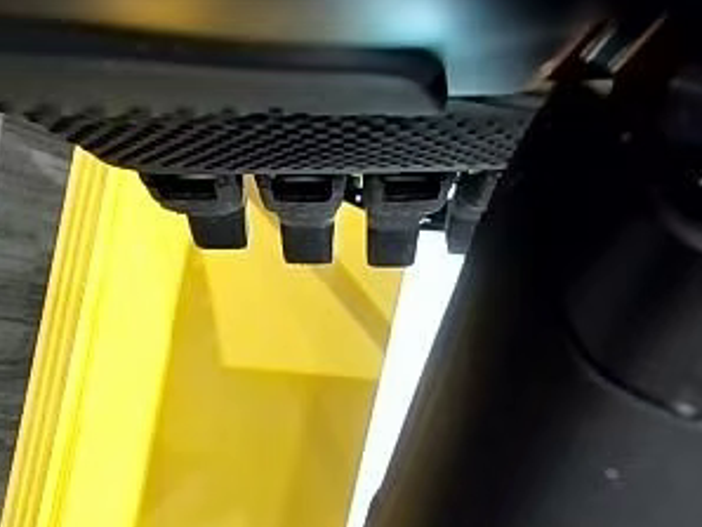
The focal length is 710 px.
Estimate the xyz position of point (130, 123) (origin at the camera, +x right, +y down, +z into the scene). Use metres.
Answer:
(-0.025, -0.016, 0.082)

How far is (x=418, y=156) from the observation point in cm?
9.9

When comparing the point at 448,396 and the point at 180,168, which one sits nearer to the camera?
the point at 448,396

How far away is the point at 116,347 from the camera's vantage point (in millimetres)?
543

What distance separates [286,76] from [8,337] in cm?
71.1

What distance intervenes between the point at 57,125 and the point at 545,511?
64mm

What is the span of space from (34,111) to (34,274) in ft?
2.25

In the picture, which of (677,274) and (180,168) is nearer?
(677,274)

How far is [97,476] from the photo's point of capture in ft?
1.78

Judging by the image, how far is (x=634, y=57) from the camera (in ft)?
0.19

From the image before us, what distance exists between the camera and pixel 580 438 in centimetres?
5.7

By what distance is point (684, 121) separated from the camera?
5.3 cm

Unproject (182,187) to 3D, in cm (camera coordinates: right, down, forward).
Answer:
(-3.3, -1.5, 14.2)

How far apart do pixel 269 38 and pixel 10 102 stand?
1.12 inches

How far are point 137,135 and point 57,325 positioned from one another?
19.03 inches

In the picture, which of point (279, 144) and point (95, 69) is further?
point (279, 144)

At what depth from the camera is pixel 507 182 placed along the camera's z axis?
0.07m

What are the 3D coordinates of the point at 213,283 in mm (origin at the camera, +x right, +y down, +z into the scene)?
(-118, 18, 610)

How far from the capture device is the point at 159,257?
0.56m

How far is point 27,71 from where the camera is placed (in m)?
0.06

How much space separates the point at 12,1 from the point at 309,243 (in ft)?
0.40
